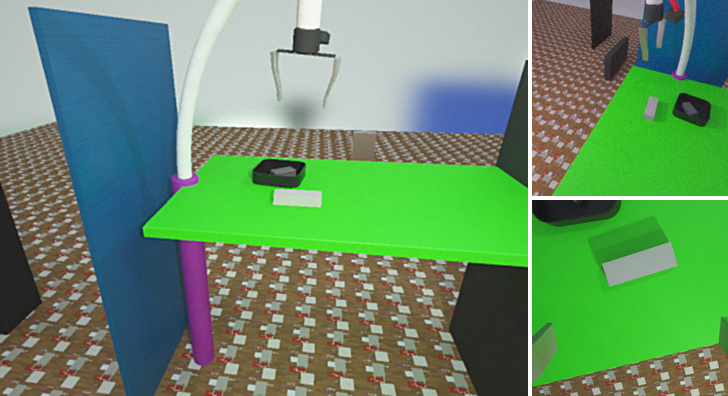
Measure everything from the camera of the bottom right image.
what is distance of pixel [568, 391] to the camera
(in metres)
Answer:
The camera is 1.392m from pixel [568, 391].
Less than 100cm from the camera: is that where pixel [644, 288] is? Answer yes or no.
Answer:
Yes
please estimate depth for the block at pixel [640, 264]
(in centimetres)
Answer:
That's 38.0cm.
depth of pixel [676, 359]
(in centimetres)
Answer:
Somewhere near 127.3cm.
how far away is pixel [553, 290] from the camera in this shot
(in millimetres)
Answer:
438mm, roughly.
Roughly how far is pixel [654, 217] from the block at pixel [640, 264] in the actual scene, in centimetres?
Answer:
~9.5cm
